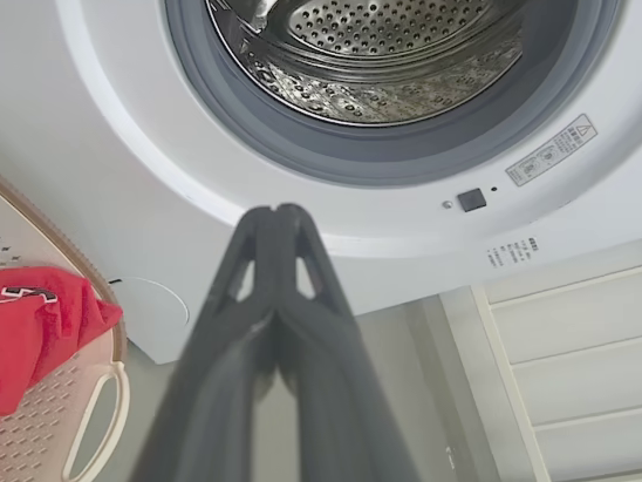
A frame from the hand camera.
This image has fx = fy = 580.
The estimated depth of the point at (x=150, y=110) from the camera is 500 millimeters.
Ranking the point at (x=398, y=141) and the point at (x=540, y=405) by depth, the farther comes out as the point at (x=540, y=405).
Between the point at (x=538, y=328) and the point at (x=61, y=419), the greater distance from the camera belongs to the point at (x=538, y=328).
